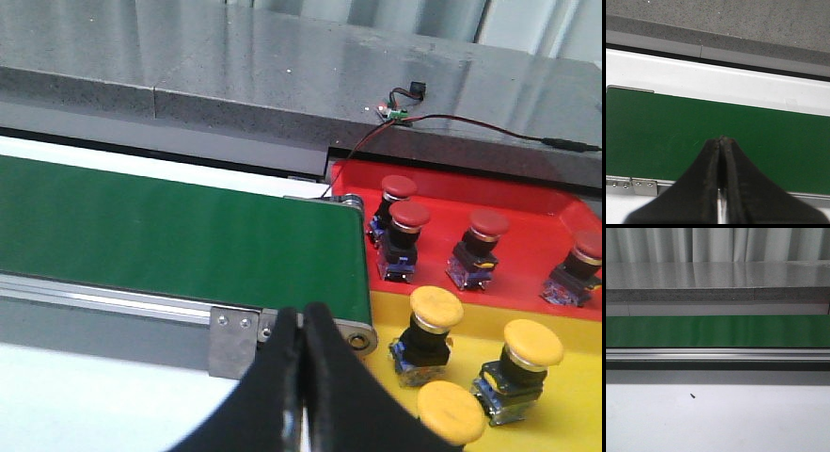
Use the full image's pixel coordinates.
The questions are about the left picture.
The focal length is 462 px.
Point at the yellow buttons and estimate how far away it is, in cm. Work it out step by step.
Position in the image: (437, 305)
Edges: (411, 294), (460, 318)
Size in the image = √((460 − 411)² + (318 − 294)²) = 55 px
Physical size ≈ 3.7 cm
Depth = focal length × physical size / size in the image = 462 × 3.7 / 55 = 31.1 cm
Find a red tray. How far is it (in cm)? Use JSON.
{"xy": [441, 187], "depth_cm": 60.4}
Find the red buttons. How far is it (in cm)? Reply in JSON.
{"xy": [410, 216], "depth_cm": 42.2}
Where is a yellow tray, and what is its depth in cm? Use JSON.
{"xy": [564, 405], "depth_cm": 36.0}
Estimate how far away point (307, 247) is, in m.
0.377
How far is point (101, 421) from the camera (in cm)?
30.4
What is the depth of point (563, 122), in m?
0.664
